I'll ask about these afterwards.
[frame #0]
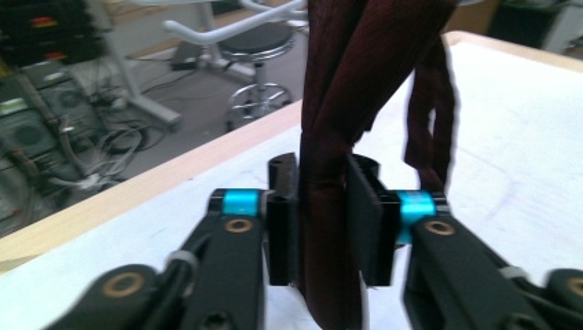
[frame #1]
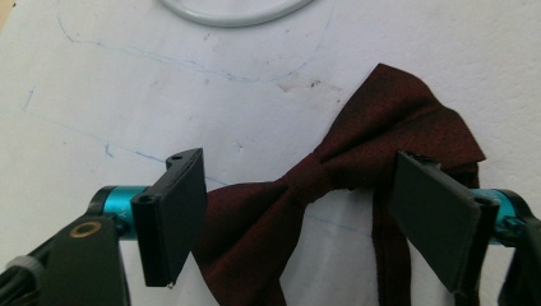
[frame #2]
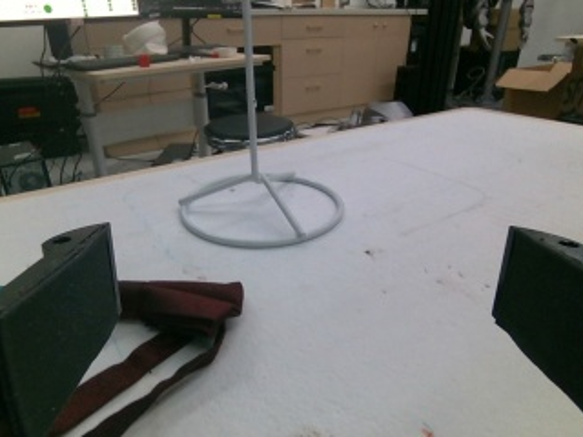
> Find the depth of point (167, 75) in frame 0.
The camera depth at point (167, 75) in frame 0 is 2.04m.
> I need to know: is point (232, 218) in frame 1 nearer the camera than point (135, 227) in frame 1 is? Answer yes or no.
no
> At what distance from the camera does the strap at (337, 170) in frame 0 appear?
The picture puts the strap at (337, 170) in frame 0 at a depth of 0.10m.
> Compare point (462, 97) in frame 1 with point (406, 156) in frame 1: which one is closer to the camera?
Checking point (462, 97) in frame 1 against point (406, 156) in frame 1, the one with less depth is point (406, 156) in frame 1.
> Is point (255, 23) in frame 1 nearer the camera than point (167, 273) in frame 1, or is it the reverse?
For point (255, 23) in frame 1 versus point (167, 273) in frame 1, closer to the camera is point (167, 273) in frame 1.
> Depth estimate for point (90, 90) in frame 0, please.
Point (90, 90) in frame 0 is at a depth of 1.84m.
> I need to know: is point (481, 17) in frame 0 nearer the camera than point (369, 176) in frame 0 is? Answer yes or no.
no
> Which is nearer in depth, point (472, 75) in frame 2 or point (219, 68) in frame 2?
Between point (472, 75) in frame 2 and point (219, 68) in frame 2, the one that comes first in depth is point (219, 68) in frame 2.
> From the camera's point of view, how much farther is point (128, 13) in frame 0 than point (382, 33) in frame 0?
The depth of point (128, 13) in frame 0 minus the depth of point (382, 33) in frame 0 comes out to 1.40m.
